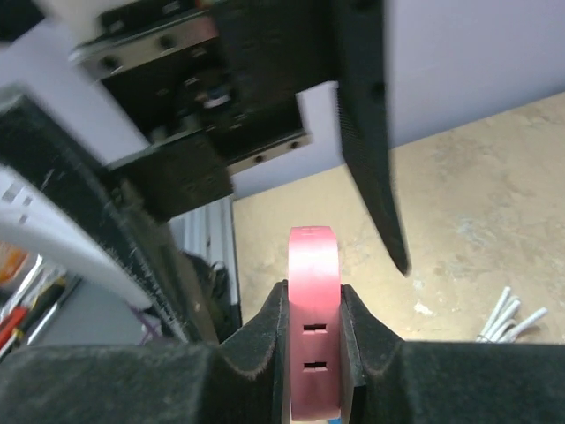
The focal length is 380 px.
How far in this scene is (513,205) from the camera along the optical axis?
1.797 ft

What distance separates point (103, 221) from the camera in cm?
14.5

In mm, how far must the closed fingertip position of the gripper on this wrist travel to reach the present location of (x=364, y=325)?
59

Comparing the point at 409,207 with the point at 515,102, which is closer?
the point at 409,207

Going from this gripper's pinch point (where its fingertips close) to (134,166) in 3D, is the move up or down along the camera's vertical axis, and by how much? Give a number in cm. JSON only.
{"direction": "up", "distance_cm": 4.5}

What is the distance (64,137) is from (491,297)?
1.646ft

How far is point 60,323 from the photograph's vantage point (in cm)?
67.5

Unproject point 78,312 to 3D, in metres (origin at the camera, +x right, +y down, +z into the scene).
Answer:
(-0.342, 0.170, 0.680)

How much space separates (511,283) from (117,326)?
590 millimetres

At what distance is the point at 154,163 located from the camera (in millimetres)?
147

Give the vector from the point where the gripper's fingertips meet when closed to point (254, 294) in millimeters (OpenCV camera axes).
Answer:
(-55, 99, 448)

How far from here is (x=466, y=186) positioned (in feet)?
1.966

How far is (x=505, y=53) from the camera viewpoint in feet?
2.087

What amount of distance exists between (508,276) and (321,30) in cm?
48.1

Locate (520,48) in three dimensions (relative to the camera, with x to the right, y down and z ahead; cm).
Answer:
(41.8, -28.9, 63.2)

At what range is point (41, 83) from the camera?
0.589 m

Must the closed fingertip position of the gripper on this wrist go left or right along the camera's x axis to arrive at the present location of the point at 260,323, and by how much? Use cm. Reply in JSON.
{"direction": "left", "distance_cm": 1.9}

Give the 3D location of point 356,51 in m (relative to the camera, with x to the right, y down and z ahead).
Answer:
(0.024, -0.051, 0.121)

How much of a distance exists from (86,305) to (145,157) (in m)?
0.633

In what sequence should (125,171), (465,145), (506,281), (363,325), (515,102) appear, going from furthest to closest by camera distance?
(515,102) > (465,145) > (506,281) > (125,171) > (363,325)

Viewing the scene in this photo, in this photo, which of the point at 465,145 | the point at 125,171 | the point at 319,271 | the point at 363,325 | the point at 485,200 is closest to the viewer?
the point at 363,325

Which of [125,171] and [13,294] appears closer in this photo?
[125,171]

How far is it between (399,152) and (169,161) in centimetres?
61.5

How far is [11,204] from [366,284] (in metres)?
0.419

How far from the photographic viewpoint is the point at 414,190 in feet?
2.063

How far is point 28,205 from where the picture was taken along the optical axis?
0.377 meters

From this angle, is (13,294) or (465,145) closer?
(465,145)
